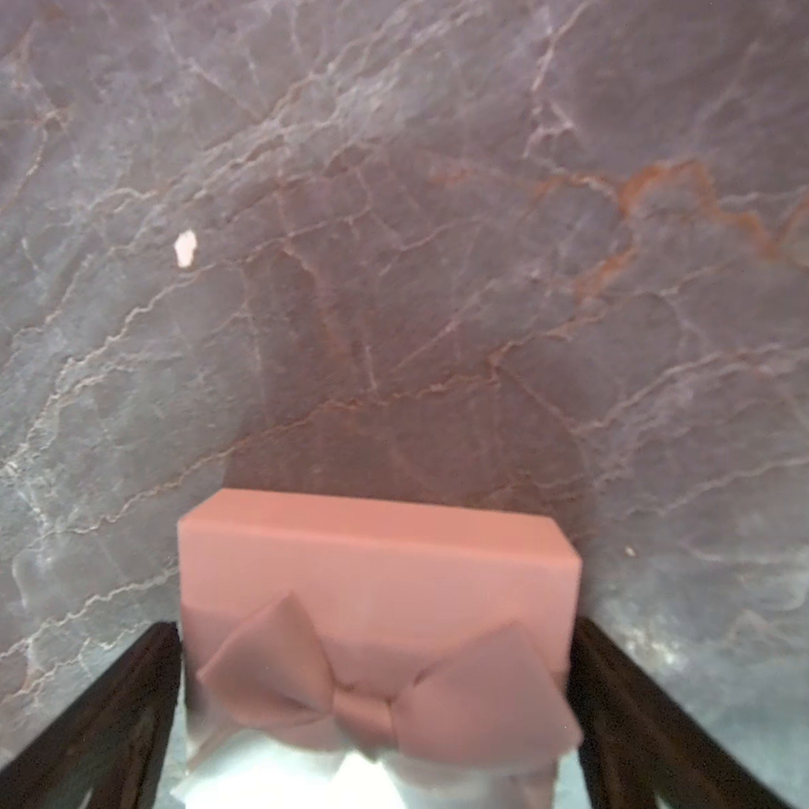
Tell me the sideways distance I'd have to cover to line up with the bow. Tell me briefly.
The off-center distance of the bow from the gripper centerline is 2.3 cm right.

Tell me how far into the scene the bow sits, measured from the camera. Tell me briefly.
The range from the camera to the bow is 7.4 cm.

